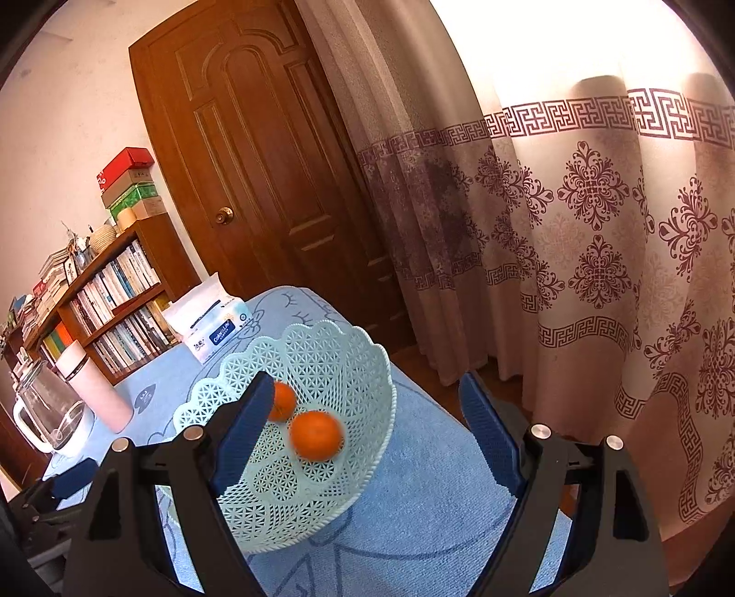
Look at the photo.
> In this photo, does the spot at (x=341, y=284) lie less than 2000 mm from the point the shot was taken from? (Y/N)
Y
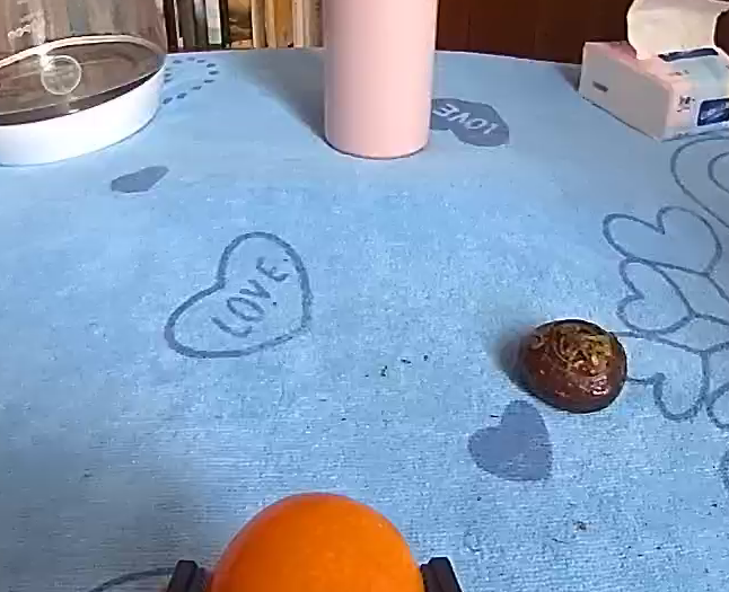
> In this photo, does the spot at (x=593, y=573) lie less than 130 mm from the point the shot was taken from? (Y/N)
N
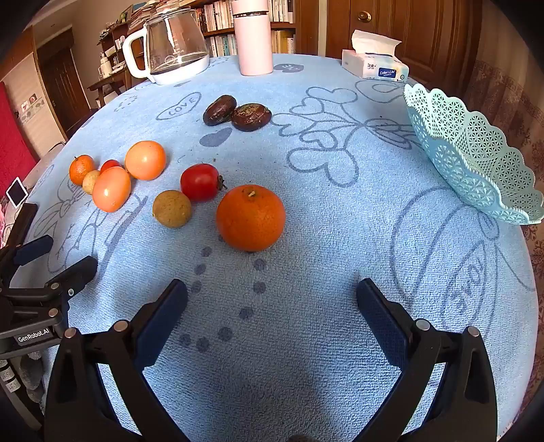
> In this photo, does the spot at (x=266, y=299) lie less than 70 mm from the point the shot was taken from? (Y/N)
N
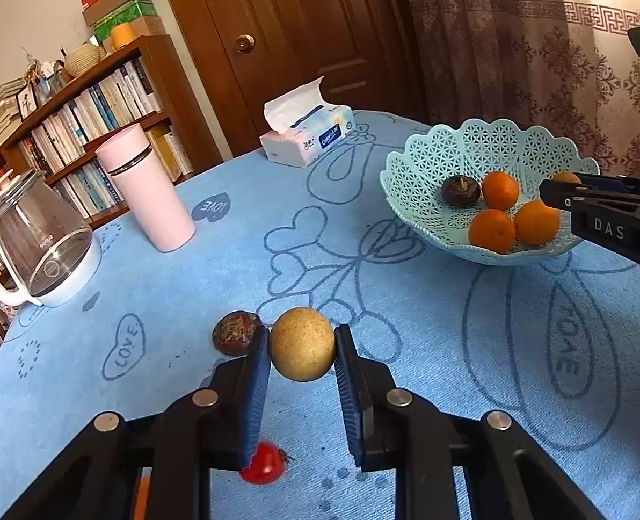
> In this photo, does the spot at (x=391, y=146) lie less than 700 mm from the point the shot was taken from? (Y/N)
Y
